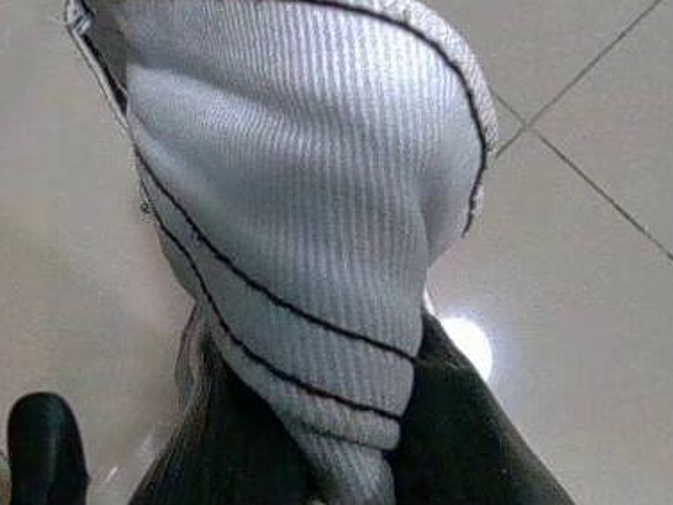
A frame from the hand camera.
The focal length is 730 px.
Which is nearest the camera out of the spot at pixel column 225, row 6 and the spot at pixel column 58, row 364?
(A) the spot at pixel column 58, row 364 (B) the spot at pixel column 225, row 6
B
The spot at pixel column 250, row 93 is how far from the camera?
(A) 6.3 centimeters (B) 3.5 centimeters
A
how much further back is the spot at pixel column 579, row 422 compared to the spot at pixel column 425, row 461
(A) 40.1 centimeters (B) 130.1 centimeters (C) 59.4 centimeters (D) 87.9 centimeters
C
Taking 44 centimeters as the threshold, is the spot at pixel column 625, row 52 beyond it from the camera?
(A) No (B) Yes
B
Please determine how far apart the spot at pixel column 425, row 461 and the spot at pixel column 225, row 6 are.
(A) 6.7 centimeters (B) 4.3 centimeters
B
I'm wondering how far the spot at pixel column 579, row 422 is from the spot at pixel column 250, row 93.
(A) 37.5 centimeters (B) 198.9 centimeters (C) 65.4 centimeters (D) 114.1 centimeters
C
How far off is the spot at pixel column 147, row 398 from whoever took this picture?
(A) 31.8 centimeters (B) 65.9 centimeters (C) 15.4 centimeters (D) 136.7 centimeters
B
